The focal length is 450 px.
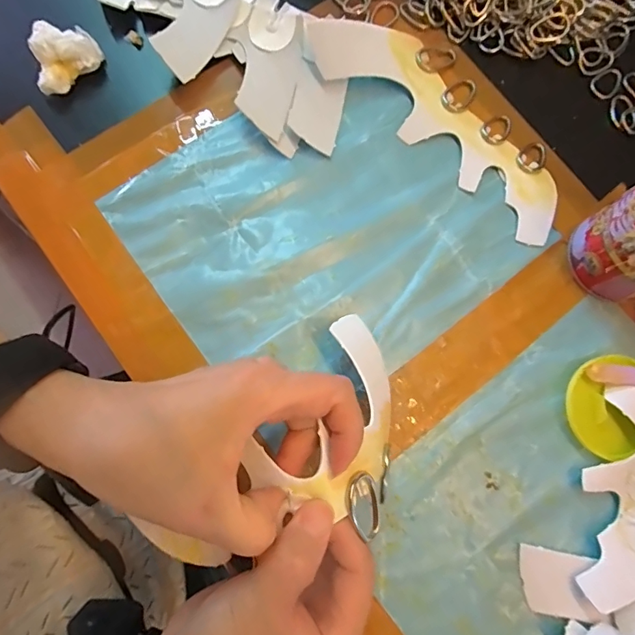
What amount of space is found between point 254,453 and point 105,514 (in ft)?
0.69

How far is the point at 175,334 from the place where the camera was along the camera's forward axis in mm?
288

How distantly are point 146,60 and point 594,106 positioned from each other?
340 mm

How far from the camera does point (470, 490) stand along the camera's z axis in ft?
0.91

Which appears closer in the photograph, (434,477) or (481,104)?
(434,477)

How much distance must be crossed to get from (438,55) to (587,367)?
251 millimetres

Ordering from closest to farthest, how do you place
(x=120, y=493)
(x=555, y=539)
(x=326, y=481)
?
(x=120, y=493) < (x=326, y=481) < (x=555, y=539)

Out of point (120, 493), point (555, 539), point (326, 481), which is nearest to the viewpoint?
point (120, 493)

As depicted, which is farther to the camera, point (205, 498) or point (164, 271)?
point (164, 271)

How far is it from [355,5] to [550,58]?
15.6cm

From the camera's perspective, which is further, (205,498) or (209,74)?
(209,74)

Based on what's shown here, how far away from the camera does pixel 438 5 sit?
343mm

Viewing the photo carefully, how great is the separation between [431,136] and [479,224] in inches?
2.92

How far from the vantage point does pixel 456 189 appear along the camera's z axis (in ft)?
1.04

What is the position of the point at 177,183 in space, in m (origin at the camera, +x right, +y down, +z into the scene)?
(-0.097, -0.093, 0.308)

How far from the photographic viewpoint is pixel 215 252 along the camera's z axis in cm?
30.1

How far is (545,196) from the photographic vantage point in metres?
0.32

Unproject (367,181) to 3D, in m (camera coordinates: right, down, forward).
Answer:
(0.035, -0.096, 0.317)

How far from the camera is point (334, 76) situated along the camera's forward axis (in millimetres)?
321

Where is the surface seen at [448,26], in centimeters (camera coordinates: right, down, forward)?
(10.1, -22.5, 34.4)

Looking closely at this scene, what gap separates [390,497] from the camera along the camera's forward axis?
0.899ft

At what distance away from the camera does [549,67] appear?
13.53 inches

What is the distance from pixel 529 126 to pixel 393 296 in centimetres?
16.8
